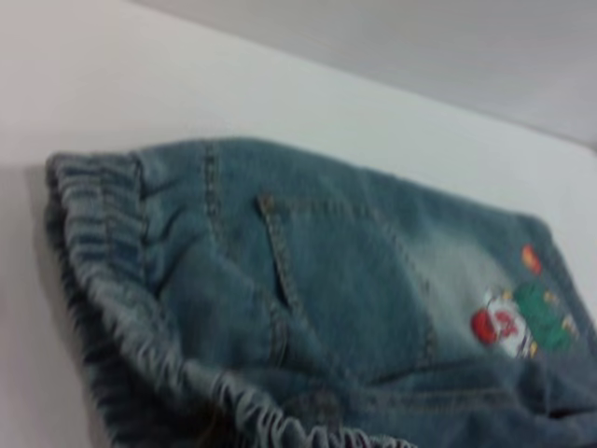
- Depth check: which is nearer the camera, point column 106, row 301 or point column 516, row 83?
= point column 106, row 301
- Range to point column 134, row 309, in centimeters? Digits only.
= 28.2
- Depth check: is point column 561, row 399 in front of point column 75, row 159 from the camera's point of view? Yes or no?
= no
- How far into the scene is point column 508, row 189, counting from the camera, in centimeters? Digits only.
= 63.0
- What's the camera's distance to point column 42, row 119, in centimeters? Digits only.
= 35.8
